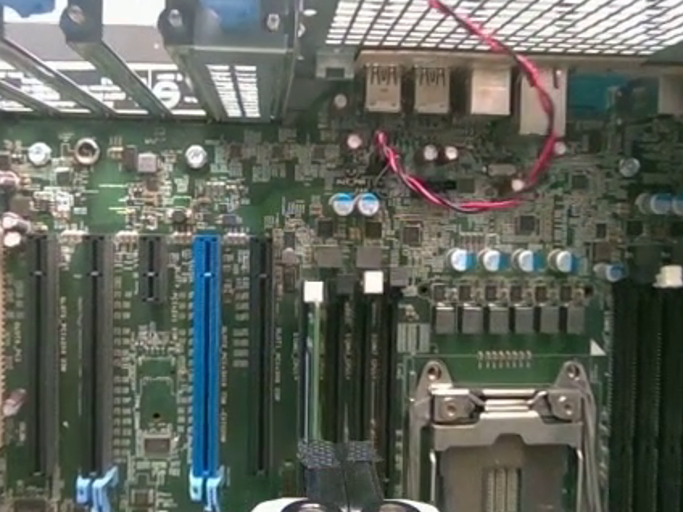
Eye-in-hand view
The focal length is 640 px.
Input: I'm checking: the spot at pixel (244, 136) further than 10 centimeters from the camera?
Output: Yes
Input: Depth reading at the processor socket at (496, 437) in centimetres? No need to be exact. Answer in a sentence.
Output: The range from the camera to the processor socket at (496, 437) is 25 centimeters.
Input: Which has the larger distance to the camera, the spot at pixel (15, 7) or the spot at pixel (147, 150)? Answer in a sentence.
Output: Between the spot at pixel (15, 7) and the spot at pixel (147, 150), the greater distance from the camera belongs to the spot at pixel (147, 150).
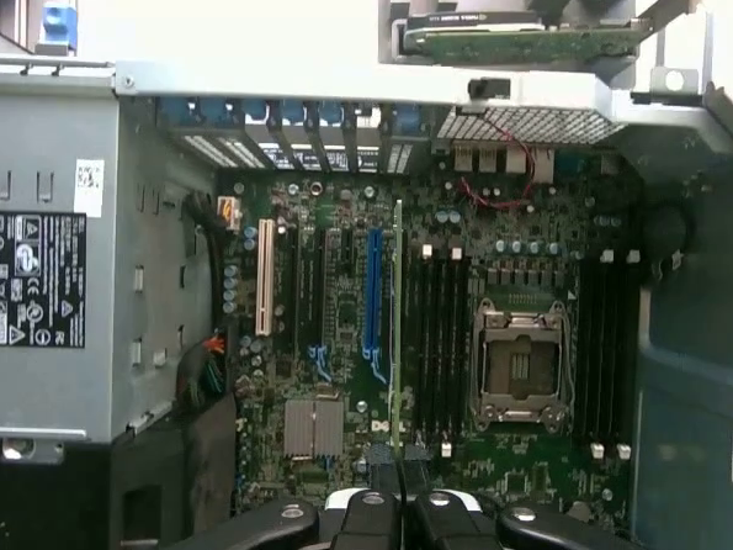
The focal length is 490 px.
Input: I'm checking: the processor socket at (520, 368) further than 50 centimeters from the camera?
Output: No
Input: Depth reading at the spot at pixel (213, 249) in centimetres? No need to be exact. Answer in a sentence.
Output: The range from the camera to the spot at pixel (213, 249) is 36 centimeters.
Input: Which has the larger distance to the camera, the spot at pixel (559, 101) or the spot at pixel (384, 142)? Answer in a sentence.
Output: Between the spot at pixel (559, 101) and the spot at pixel (384, 142), the greater distance from the camera belongs to the spot at pixel (384, 142).
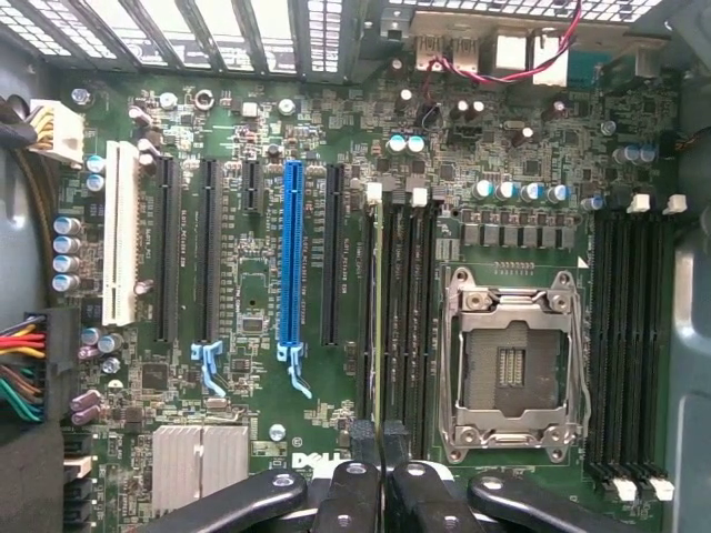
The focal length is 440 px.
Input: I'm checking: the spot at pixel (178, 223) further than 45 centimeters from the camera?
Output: No
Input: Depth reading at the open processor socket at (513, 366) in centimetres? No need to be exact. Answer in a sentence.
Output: The range from the camera to the open processor socket at (513, 366) is 23 centimeters.
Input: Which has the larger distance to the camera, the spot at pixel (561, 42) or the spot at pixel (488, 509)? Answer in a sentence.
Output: Between the spot at pixel (561, 42) and the spot at pixel (488, 509), the greater distance from the camera belongs to the spot at pixel (561, 42).
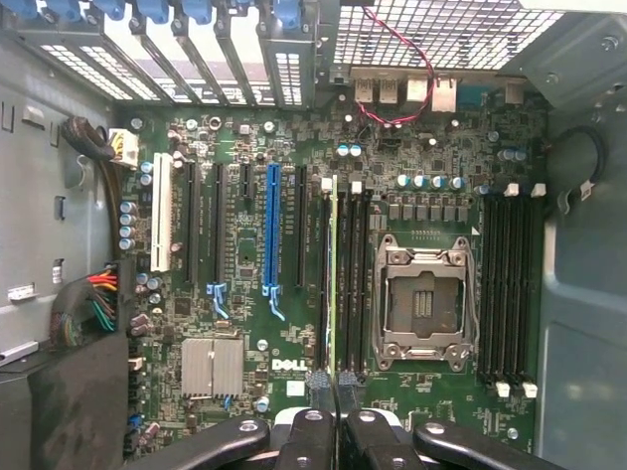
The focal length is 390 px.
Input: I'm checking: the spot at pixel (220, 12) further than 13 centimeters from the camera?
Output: Yes
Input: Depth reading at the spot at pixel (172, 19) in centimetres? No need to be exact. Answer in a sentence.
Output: The range from the camera to the spot at pixel (172, 19) is 18 centimeters.
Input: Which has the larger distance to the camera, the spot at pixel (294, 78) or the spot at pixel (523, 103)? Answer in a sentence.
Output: Between the spot at pixel (294, 78) and the spot at pixel (523, 103), the greater distance from the camera belongs to the spot at pixel (523, 103).
